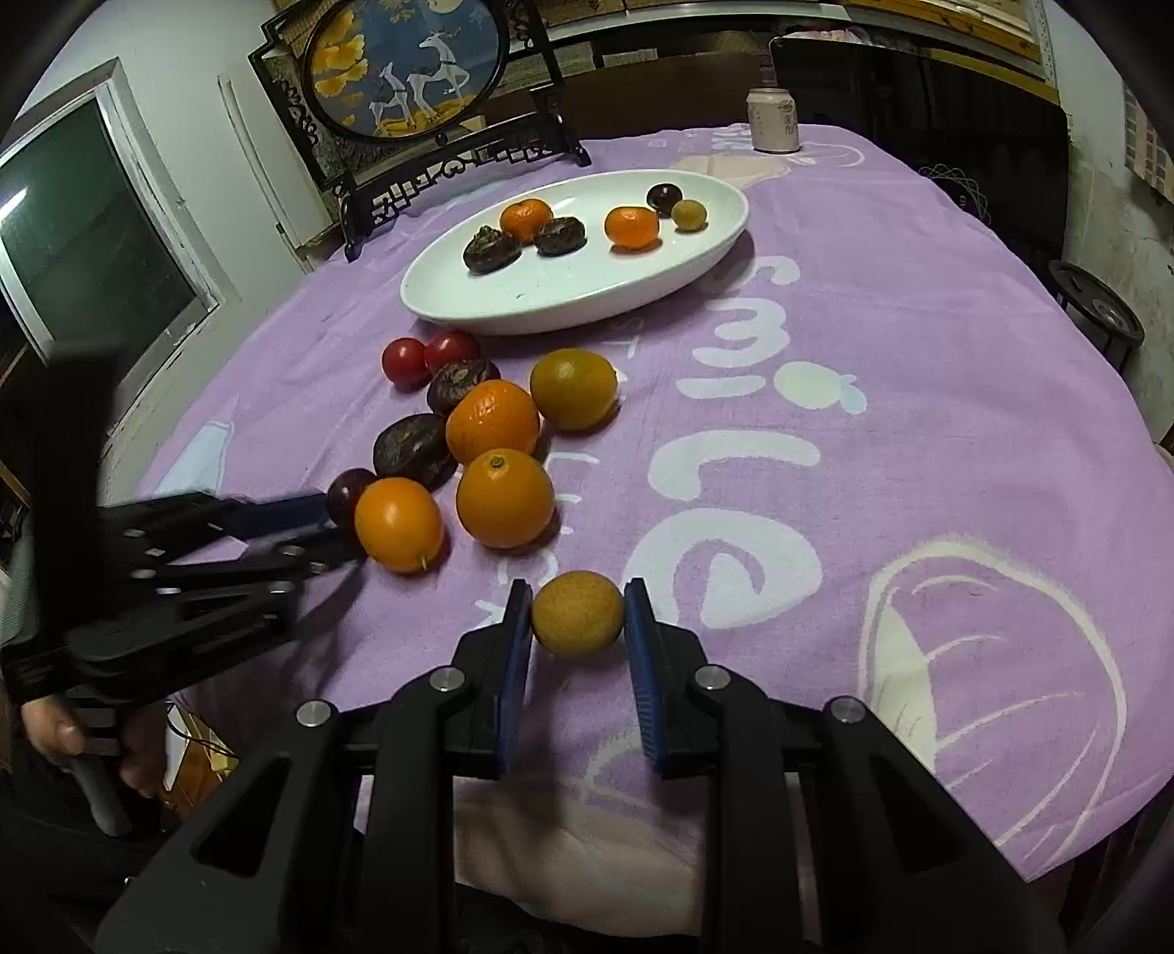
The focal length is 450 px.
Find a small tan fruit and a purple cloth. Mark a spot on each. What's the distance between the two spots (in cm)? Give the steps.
Small tan fruit: pixel (578, 611), depth ≈ 10.6 cm
Purple cloth: pixel (918, 368), depth ≈ 16.5 cm
Gap in the image plane ≈ 18.0 cm
Depth gap = 16.5 - 10.6 = 5.9 cm
Distance = √(gap in the image plane² + depth gap²) = √(18.0² + 5.9²) = 18.9 cm
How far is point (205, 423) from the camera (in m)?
0.348
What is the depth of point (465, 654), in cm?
8.5
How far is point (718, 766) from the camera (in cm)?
5.7
